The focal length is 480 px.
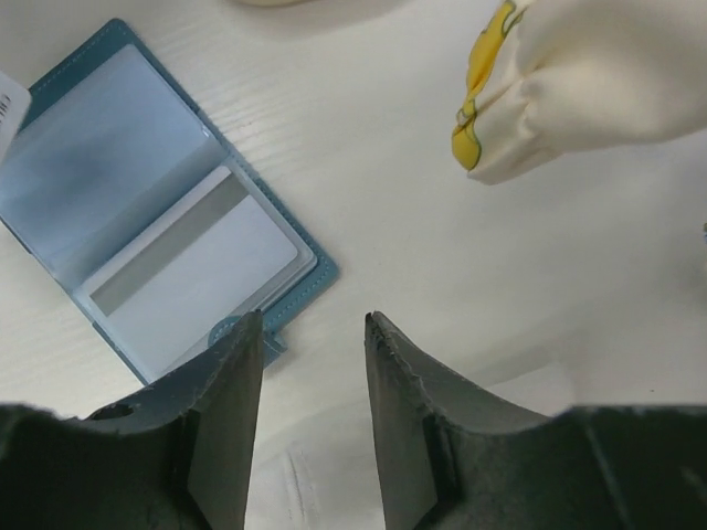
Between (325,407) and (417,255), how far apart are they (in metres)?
0.083

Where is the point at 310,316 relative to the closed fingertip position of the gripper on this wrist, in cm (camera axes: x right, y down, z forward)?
(-0.7, 0.7, 7.4)

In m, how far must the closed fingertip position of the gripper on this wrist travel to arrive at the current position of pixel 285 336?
0.076

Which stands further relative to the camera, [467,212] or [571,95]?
[467,212]

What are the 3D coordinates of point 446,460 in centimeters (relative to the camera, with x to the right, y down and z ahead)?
(1.0, 2.1, 5.3)

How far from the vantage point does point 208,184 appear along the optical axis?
8.26 inches

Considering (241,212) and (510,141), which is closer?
(510,141)

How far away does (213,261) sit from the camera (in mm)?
209

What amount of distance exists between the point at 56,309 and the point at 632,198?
27.7 cm

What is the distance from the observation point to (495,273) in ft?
0.755

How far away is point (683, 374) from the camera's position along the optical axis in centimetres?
23.7

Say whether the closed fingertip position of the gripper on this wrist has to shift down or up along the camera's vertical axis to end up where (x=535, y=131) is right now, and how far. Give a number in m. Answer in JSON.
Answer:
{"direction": "up", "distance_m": 0.040}

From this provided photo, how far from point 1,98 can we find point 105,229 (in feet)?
0.274

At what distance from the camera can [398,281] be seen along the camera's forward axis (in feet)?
0.742

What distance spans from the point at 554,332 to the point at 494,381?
3.6 cm

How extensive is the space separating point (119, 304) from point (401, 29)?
0.182m

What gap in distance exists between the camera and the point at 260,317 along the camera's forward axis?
140mm

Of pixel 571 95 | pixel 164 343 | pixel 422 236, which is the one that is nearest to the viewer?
pixel 571 95

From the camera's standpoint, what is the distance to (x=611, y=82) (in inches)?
2.71

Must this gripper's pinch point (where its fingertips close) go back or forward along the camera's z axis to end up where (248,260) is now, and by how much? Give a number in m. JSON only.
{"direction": "forward", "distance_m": 0.062}

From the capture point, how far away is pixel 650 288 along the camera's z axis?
0.236 metres

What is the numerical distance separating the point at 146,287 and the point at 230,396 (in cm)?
14.0

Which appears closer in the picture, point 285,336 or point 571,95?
point 571,95

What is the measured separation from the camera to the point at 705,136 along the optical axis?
0.239 m

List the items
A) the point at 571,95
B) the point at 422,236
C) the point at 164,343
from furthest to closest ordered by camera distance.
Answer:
the point at 422,236 → the point at 164,343 → the point at 571,95

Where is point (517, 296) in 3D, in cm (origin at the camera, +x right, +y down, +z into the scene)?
(7.7, 1.5, 23.1)

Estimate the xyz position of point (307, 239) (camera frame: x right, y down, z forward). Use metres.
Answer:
(-0.021, -0.012, 0.219)
